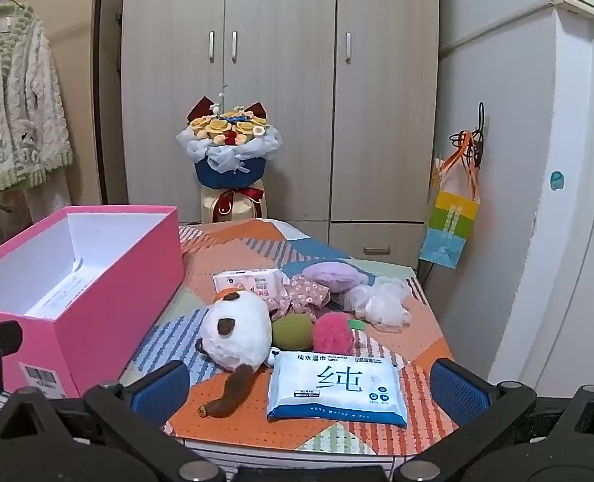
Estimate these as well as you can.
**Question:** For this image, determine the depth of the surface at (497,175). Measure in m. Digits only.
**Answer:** 0.787

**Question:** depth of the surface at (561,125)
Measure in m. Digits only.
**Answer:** 0.547

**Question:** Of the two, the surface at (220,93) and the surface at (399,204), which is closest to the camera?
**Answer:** surface at (220,93)

